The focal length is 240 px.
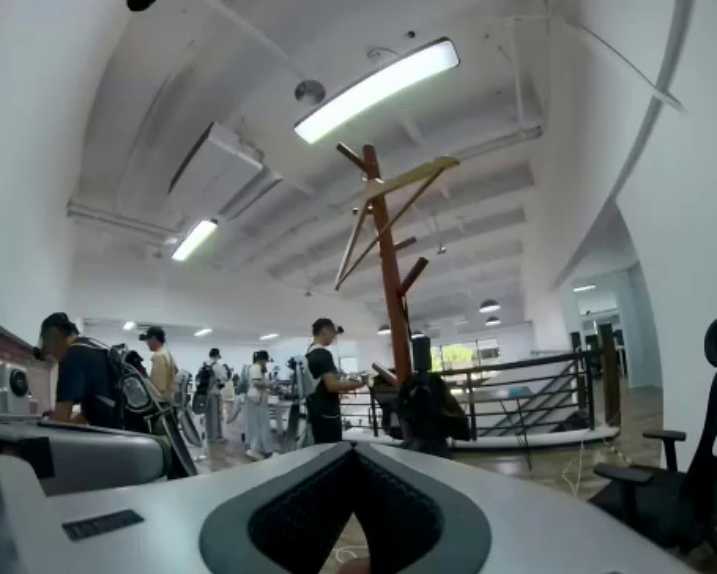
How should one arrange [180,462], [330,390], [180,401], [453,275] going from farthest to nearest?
1. [453,275]
2. [180,401]
3. [330,390]
4. [180,462]

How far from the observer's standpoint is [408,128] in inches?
90.71

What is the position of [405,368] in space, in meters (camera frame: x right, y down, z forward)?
(0.084, 0.143, 0.399)

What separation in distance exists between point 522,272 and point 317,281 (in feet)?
14.290

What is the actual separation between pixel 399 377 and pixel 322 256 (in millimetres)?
3914

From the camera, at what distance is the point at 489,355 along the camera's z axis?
431.8cm

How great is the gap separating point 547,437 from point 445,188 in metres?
3.521

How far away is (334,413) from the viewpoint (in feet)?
5.202

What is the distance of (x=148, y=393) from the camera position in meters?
0.809

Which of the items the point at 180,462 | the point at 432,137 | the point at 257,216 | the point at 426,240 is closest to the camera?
the point at 180,462

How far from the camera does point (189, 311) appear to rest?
370.5 centimetres

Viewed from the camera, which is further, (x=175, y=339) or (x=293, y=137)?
(x=175, y=339)

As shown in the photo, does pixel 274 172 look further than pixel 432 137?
No

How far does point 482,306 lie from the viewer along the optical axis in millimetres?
4668

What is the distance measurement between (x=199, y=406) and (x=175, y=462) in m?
3.048

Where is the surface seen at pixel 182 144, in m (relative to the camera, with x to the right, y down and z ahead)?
(-1.588, -1.351, 1.777)

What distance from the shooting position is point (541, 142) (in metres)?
2.322

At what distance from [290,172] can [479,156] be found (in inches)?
92.81

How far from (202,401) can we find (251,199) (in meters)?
3.117

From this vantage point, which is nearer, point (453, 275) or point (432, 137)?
point (432, 137)

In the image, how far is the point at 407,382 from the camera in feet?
1.188

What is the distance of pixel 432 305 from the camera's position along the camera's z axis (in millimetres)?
5297

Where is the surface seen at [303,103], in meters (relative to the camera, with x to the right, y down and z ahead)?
(-0.366, -1.242, 1.420)
